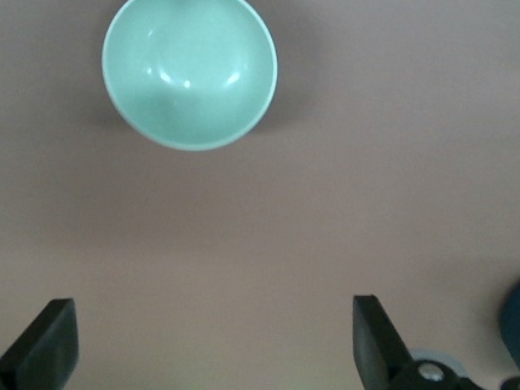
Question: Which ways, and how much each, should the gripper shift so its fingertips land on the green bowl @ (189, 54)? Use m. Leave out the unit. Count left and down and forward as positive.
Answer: (+0.036, -0.098, +0.247)

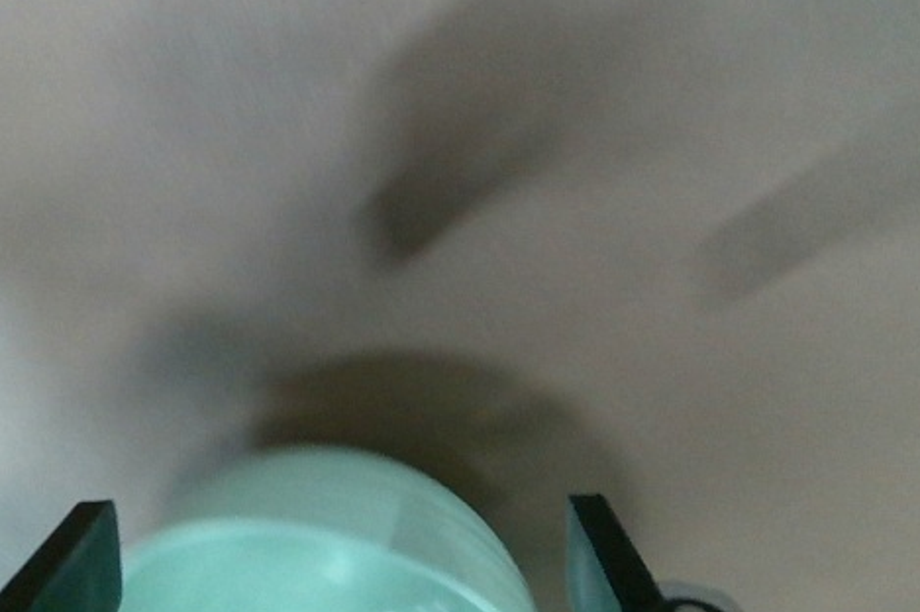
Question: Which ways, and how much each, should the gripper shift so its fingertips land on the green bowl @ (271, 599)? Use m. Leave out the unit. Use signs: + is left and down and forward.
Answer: (+0.028, +0.066, +0.070)

